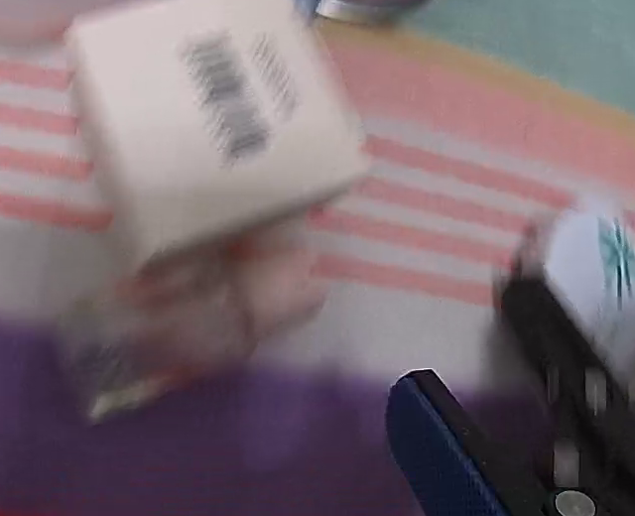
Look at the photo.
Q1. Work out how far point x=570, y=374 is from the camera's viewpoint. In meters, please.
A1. 0.142 m.

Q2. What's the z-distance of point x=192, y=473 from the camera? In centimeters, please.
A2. 14.3 cm.

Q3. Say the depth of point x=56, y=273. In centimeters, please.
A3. 13.8 cm.

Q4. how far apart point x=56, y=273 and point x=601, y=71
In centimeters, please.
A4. 21.1 cm.

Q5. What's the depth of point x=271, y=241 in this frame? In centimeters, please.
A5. 14.1 cm.

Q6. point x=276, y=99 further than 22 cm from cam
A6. No.

